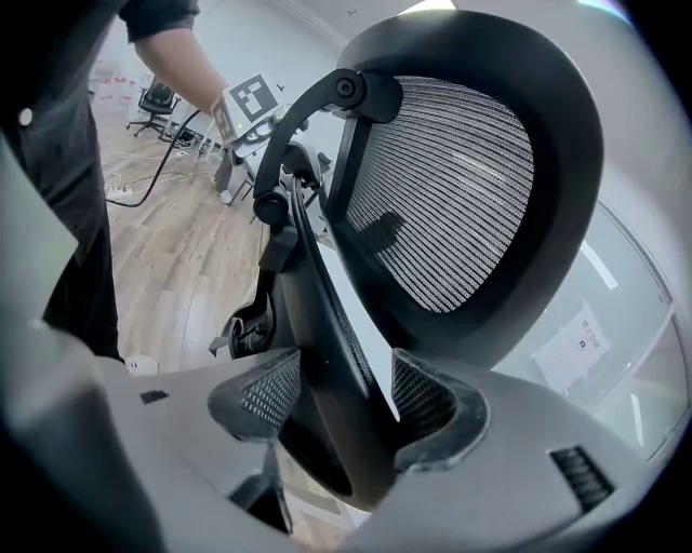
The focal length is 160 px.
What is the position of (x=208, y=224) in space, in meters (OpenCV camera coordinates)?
(-1.141, -0.409, 1.069)

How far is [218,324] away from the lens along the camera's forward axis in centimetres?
76.2

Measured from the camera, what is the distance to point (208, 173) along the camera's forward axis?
1345mm

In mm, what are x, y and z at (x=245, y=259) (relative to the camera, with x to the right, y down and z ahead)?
(-803, -113, 1171)

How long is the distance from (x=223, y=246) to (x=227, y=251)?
5.0 centimetres

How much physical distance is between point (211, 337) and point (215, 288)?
317mm

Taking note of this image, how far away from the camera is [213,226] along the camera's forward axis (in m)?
1.10

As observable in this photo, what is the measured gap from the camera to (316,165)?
250 millimetres

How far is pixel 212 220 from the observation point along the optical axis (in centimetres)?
111.5

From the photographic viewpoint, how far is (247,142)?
0.579ft

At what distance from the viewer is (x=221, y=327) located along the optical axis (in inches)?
30.03

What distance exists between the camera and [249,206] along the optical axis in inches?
61.90

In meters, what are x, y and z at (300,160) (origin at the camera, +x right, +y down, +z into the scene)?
(-0.079, -0.191, 0.236)

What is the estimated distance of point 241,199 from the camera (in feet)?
5.08

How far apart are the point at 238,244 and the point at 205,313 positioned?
66.5 centimetres
